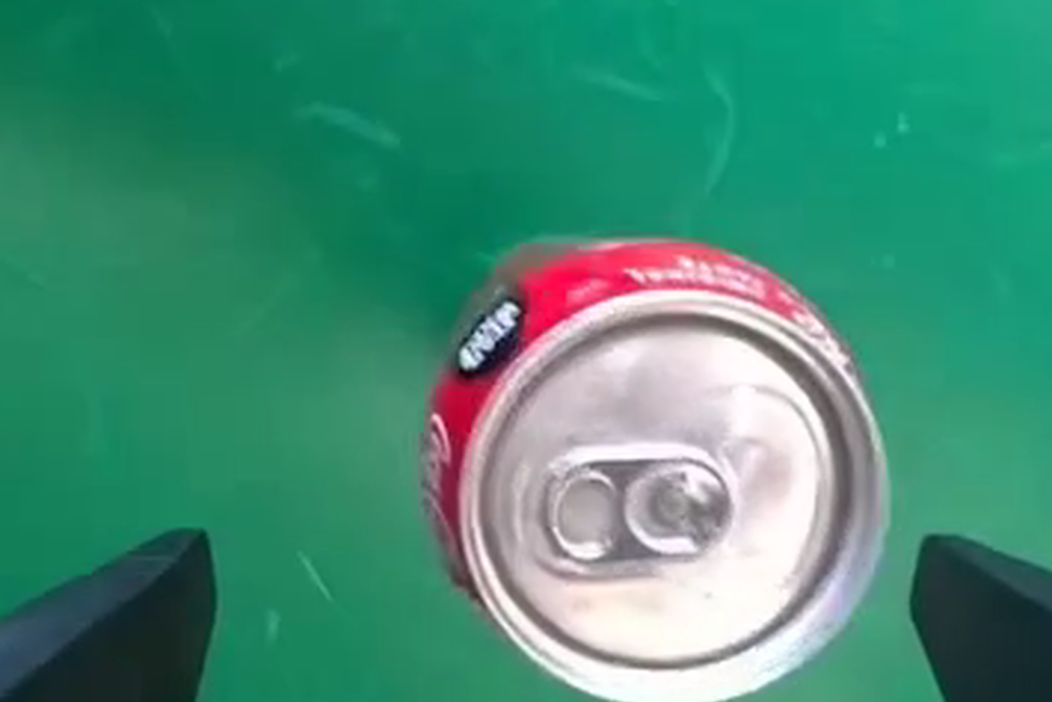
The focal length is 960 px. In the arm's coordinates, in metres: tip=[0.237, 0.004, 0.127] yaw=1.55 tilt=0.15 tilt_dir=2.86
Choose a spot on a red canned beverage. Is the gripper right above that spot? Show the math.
Red canned beverage: pixel (650, 469)
Spot straight below the gripper: (555, 535)
Offset right in the image: about 0.012 m
Offset up in the image: about 0.009 m
Image right, in the arm's axes = (cos(yaw), sin(yaw)) = (cos(1.55), sin(1.55)) = (0.021, 1.000)
Image up, in the arm's axes = (-sin(yaw), cos(yaw)) = (-1.000, 0.021)
Move = offset right * image right + offset up * image up = 0.012 * (0.021, 1.000) + 0.009 * (-1.000, 0.021) = (-0.009, 0.012) m
Goal = tip + move = (0.237, 0.004) + (-0.009, 0.012) = (0.228, 0.016) m
Length of the move = sqrt((-0.009)^2 + 0.012^2) = 0.015 m
Lined up (within 0.02 m)? 0.015 < 0.02, so yes
